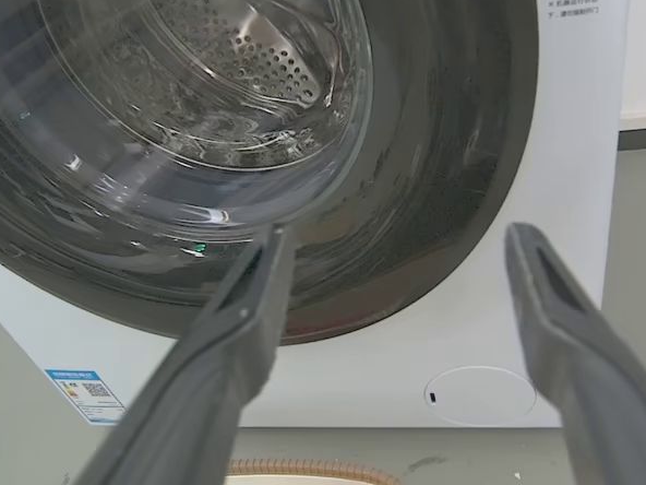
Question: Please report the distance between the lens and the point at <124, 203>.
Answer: About 19.0 inches

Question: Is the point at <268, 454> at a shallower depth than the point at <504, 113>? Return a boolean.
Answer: False

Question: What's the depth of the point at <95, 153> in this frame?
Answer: About 18.8 inches

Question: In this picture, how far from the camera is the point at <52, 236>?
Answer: About 19.1 inches

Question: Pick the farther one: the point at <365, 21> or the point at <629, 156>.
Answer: The point at <629, 156>

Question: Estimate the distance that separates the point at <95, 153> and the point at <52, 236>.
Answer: About 3.1 inches

